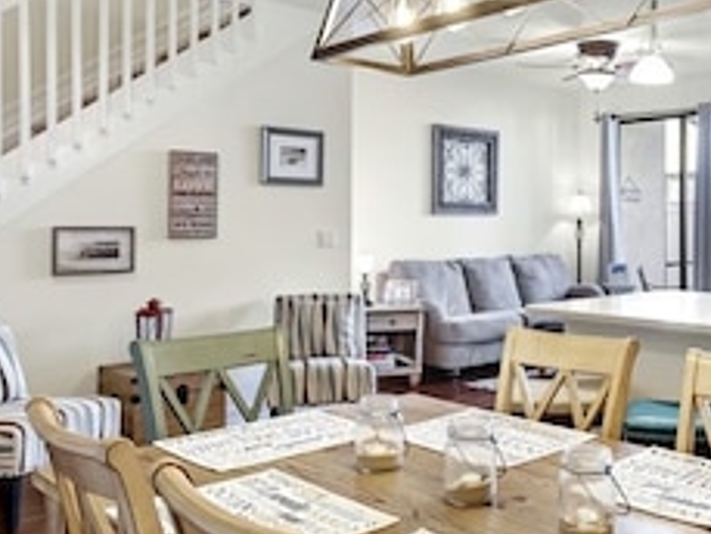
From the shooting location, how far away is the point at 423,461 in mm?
1965

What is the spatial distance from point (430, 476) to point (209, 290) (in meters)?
3.85

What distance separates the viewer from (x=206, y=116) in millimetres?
5442

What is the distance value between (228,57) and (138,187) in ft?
3.21

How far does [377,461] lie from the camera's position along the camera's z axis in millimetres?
1892

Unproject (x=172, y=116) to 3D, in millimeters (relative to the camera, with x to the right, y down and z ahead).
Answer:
(-1003, -913, 5321)

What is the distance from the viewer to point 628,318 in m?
3.05

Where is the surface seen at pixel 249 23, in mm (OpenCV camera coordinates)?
(-604, -1567, 5532)

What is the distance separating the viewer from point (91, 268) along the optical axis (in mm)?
5102

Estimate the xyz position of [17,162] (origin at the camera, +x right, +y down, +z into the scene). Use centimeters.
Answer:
(-164, -56, 483)

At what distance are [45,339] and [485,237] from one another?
170 inches

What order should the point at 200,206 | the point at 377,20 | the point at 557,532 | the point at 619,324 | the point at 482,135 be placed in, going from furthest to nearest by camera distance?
the point at 482,135
the point at 200,206
the point at 619,324
the point at 377,20
the point at 557,532

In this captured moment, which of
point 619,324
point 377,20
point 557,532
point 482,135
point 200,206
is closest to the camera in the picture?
point 557,532

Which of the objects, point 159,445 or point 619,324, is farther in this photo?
point 619,324

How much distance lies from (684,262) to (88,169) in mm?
5363

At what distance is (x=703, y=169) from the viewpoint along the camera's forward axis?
286 inches

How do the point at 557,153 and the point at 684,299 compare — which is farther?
the point at 557,153

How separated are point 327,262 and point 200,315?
0.95 m

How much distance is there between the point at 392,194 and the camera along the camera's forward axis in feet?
24.7

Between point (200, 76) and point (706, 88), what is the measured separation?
4.70 meters

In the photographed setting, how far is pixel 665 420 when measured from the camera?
2.52 metres

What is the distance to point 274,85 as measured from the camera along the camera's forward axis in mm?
5674

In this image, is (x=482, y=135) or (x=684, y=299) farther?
(x=482, y=135)
